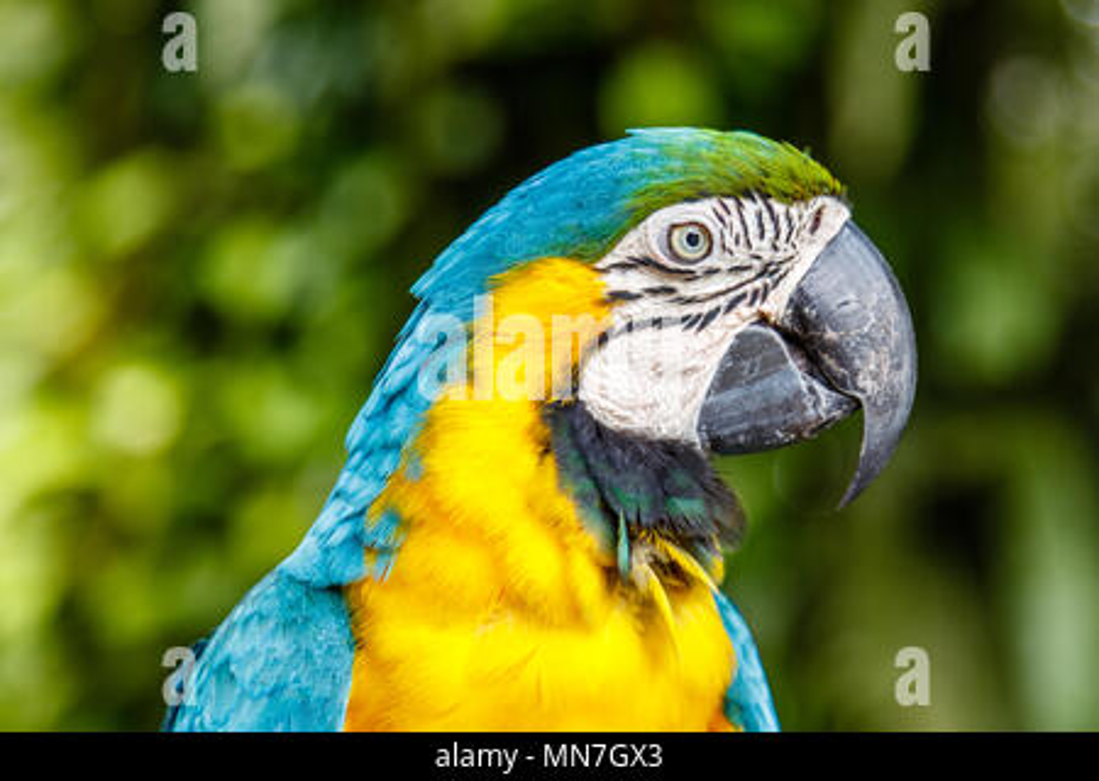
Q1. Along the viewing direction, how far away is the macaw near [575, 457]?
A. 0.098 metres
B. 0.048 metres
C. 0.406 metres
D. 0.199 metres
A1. C

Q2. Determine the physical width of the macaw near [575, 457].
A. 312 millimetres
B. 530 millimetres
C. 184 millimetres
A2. C

